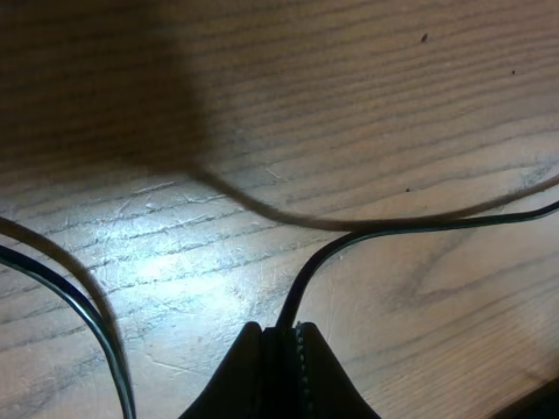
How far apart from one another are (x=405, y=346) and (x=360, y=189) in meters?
0.102

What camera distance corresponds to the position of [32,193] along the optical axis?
10.9 cm

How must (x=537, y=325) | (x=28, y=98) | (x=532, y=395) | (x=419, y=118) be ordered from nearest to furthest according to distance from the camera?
(x=28, y=98) → (x=419, y=118) → (x=537, y=325) → (x=532, y=395)

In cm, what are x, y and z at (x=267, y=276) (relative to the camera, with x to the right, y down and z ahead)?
(-0.5, 2.7, 15.1)

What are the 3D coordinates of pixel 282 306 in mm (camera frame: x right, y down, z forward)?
(1, 41, 160)

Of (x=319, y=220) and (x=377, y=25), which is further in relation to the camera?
(x=319, y=220)

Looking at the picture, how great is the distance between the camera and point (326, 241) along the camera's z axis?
156mm

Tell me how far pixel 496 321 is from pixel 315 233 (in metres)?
0.151

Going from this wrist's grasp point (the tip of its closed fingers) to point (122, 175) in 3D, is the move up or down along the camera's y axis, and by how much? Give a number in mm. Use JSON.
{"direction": "up", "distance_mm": 44}

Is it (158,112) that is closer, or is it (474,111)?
(158,112)

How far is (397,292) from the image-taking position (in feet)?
0.604

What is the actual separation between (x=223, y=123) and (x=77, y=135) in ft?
0.140

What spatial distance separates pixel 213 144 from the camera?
0.124 metres

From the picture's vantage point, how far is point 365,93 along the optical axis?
0.137 metres

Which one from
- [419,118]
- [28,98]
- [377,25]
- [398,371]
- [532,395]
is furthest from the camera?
[532,395]

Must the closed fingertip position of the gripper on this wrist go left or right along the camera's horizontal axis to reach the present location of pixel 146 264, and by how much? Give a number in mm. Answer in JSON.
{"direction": "left", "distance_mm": 45}

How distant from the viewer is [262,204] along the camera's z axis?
0.138 meters

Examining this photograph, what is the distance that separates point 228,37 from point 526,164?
0.516 ft

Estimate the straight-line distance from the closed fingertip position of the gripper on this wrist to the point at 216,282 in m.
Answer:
0.054

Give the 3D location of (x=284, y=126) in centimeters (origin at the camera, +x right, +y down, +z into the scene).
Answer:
(0.2, -2.9, 13.0)

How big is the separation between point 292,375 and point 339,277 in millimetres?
92

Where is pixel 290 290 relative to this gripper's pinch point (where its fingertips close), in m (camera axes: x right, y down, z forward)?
(0.005, 0.000, 0.062)

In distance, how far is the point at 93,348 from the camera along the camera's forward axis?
13.5 cm

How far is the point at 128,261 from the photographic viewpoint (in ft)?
0.418

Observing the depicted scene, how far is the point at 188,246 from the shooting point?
0.438 feet

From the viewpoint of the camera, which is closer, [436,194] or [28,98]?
[28,98]

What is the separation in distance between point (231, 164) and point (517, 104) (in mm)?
133
